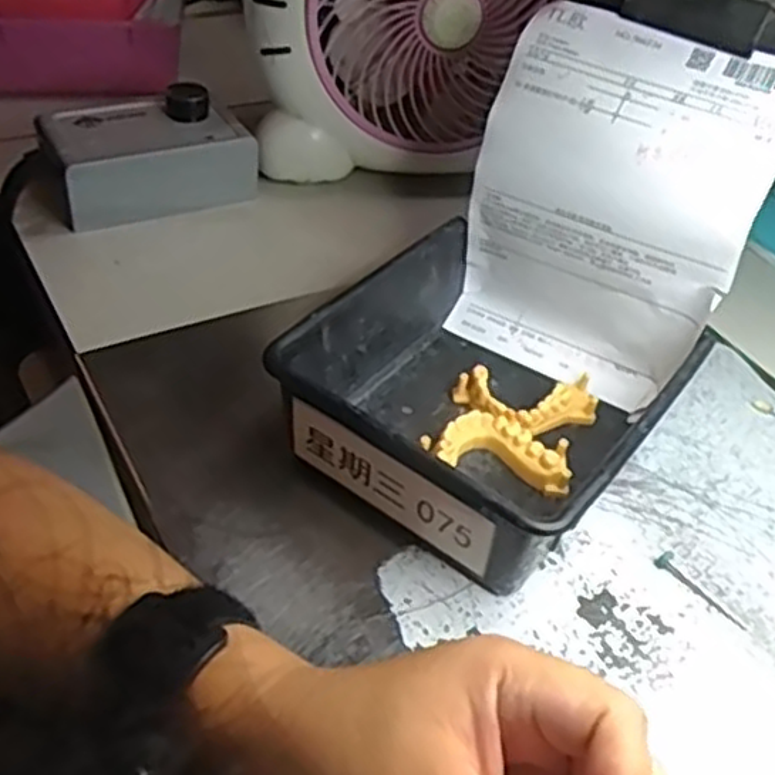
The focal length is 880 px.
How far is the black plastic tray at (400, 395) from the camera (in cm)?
44.8
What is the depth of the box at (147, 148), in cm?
60.3
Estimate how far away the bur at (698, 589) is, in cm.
41.4
